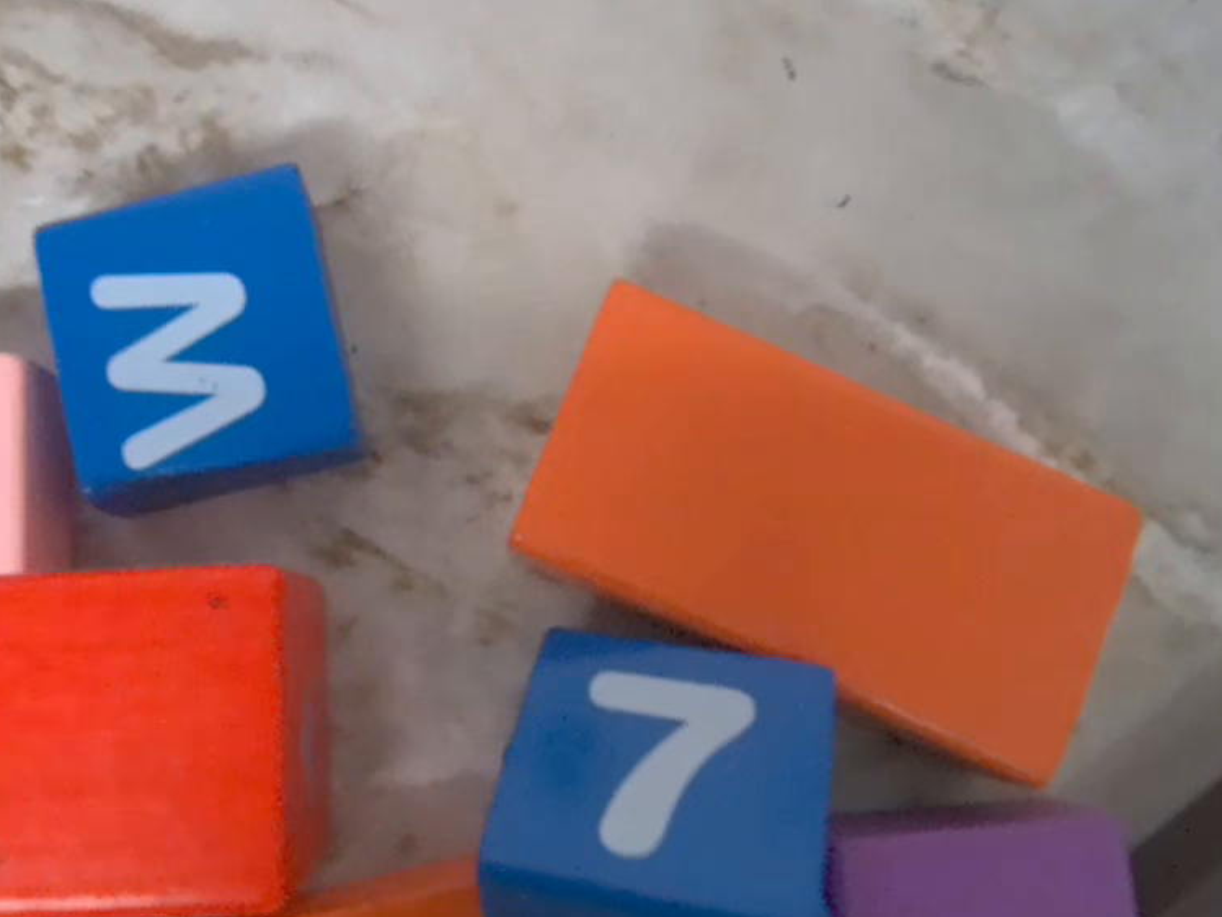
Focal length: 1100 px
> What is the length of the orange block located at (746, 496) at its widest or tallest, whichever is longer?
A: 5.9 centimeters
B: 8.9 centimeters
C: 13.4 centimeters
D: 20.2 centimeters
A
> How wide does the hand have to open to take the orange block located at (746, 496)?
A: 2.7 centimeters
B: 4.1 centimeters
A
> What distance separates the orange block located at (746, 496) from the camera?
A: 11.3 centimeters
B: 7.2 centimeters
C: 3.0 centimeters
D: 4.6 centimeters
A
